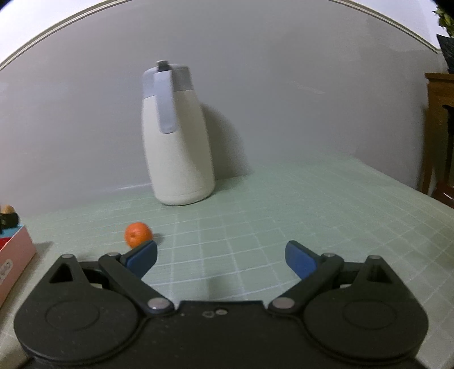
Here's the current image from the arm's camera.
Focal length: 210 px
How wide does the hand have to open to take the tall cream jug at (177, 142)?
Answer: About 0.117 m across.
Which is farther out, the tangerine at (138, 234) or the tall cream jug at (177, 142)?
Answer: The tall cream jug is further away.
